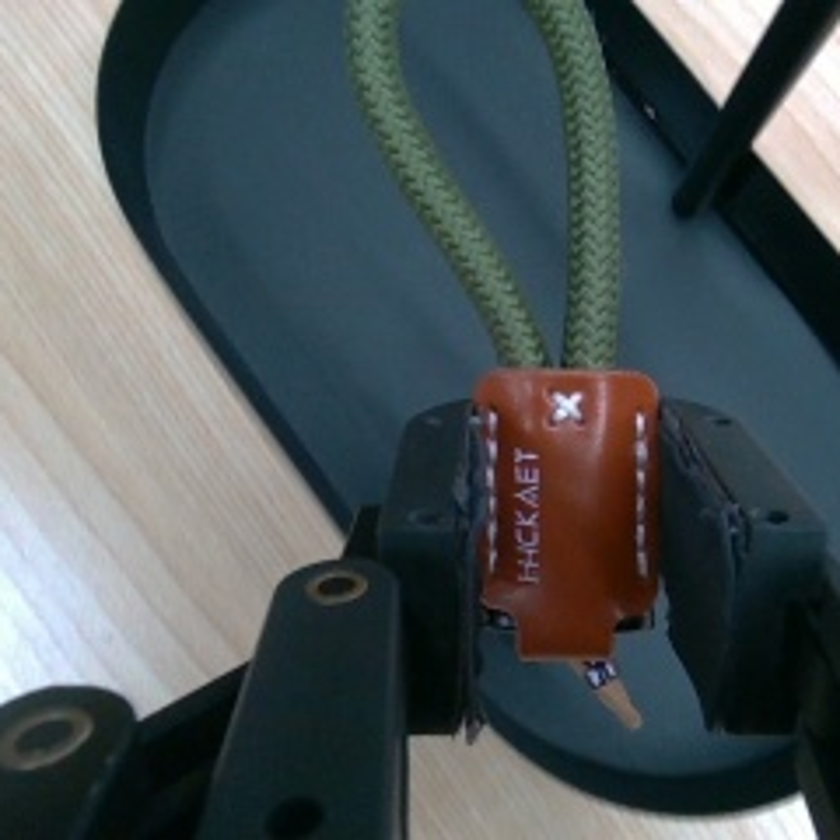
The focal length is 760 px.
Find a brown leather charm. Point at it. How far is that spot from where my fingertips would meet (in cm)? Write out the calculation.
Where the fingertips would meet: at (562, 463), depth: about 11.2 cm
Brown leather charm: at (568, 421), depth: about 9.5 cm
Forward = object depth - fingertip depth = 9.5 - 11.2 = -1.7 cm
Right of the fingertips: about -0.1 cm
Down from the fingertips: about -0.6 cm
Distance = sqrt(forward^2 + right^2 + down^2) = sqrt((-1.7)^2 + (-0.1)^2 + (-0.6)^2) = 1.8 cm
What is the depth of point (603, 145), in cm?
9.7
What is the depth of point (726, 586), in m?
0.07
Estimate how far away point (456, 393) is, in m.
0.23
